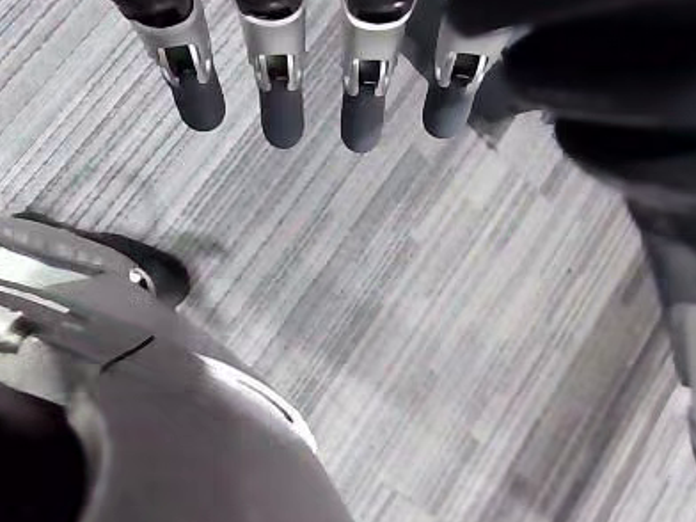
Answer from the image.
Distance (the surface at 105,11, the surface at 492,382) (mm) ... 643
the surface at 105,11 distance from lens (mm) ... 546
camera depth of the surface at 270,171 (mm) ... 616
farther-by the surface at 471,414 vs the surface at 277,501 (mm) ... 603
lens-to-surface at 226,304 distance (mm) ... 603
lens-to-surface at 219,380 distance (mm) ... 177
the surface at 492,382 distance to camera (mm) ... 747
